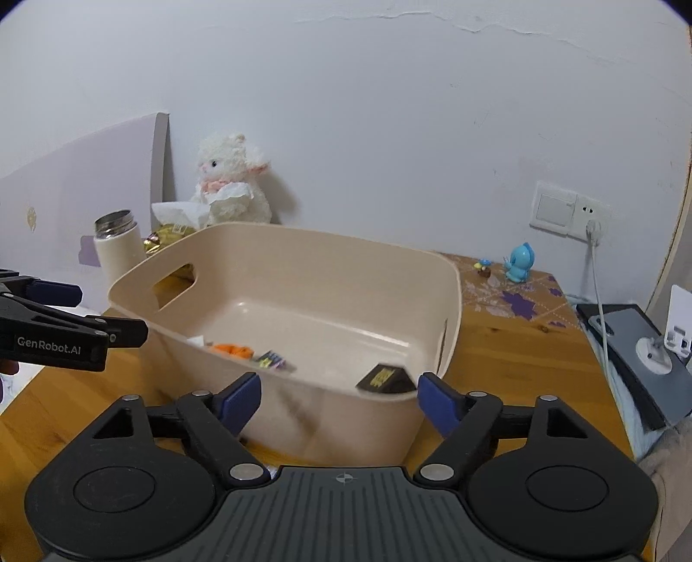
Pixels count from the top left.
<question>For my depth test, please say which of the white lidless flask @ (117, 247) and point (507, 339) is the farther object.</question>
<answer>point (507, 339)</answer>
<question>For my depth test, please say which of point (552, 225) and point (440, 68) is the farther object.</question>
<answer>point (552, 225)</answer>
<question>For my depth test, please say which of point (398, 420) and the white plush lamb @ (229, 182) is the farther object.</question>
<answer>white plush lamb @ (229, 182)</answer>
<question>For my depth test, please say which of point (331, 247) and the blue figurine @ (521, 262) is the farther object.</question>
<answer>blue figurine @ (521, 262)</answer>
